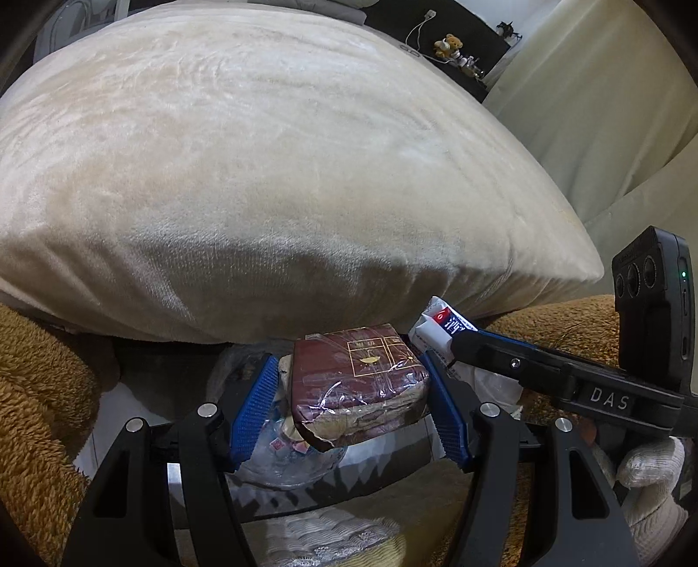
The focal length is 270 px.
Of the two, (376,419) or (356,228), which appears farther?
(356,228)

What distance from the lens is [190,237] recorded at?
0.397 ft

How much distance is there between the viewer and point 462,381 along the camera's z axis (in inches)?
3.63

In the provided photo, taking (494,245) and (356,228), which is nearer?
(356,228)

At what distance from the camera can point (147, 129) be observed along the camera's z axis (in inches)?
4.42

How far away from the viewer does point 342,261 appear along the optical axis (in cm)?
16.8

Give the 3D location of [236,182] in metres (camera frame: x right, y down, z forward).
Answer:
(-0.063, -0.060, 0.131)

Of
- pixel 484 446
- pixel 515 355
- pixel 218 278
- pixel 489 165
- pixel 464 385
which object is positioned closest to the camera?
pixel 484 446

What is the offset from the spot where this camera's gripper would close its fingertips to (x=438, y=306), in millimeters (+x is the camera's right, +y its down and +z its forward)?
(54, -25, 30)

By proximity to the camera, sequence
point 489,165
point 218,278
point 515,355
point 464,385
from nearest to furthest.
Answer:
point 464,385
point 515,355
point 218,278
point 489,165

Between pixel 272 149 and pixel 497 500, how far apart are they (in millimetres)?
195

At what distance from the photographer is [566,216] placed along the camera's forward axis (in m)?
0.491

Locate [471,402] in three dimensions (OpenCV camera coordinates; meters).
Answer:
(0.041, 0.038, 0.080)

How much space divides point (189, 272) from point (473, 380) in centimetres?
17.5

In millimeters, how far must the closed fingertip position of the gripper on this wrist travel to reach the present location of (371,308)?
103

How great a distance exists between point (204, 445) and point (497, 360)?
13.1 centimetres

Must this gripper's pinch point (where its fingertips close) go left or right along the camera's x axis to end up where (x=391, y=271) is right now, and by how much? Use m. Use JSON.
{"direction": "right", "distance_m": 0.029}

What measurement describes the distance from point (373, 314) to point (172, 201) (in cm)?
18.4

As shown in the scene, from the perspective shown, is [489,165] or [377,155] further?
[489,165]

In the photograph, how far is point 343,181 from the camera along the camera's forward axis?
16.6 centimetres

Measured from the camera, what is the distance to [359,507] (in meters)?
0.327

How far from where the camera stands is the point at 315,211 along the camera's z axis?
0.152 m

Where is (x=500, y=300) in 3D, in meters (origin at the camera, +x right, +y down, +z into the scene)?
(0.193, 0.012, 0.311)

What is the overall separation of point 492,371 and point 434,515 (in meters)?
0.280

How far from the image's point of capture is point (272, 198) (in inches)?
5.50

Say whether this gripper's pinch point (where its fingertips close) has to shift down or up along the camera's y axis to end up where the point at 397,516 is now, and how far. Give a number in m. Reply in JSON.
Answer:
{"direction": "down", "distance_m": 0.276}

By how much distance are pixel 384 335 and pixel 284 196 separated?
93mm
